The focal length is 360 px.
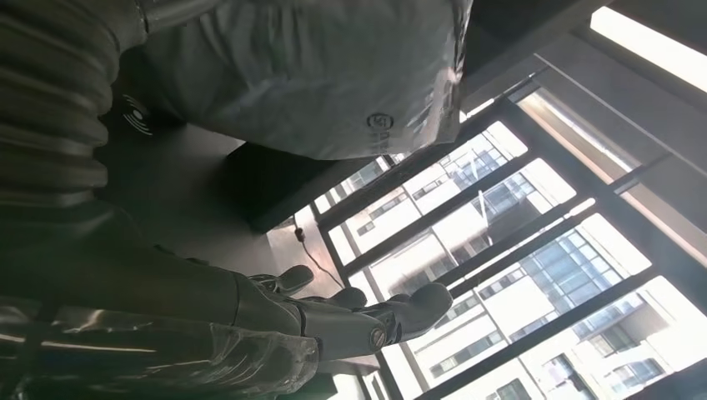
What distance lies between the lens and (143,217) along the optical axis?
0.289 meters

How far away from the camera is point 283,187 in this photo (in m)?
0.465

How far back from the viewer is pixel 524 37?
0.412 metres

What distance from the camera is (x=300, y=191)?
0.456 metres
